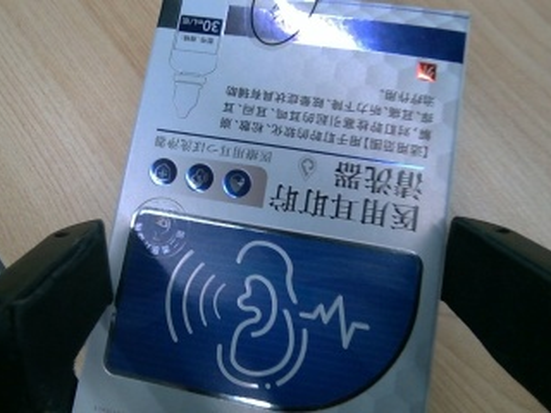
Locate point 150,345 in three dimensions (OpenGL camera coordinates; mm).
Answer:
(-32, -35, -93)

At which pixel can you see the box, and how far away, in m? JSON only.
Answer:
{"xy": [284, 214], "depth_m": 0.097}

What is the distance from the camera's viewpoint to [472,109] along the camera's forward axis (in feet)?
0.458

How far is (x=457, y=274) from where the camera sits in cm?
8.8

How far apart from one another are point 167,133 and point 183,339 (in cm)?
5.4

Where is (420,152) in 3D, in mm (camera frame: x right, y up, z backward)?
(37, 14, -99)

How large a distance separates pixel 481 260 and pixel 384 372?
0.036 m

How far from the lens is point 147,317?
0.305 feet

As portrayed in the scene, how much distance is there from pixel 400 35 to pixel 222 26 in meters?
0.048

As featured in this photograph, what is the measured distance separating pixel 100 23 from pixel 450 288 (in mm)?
153

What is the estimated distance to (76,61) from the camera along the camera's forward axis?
5.56 inches

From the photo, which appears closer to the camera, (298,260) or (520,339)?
(520,339)

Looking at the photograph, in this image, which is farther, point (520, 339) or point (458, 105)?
point (458, 105)

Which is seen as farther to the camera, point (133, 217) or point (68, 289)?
point (133, 217)

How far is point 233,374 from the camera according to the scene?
0.092 meters

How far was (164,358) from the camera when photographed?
0.092 meters

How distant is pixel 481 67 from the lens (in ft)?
0.464

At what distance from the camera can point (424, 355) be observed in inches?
3.69
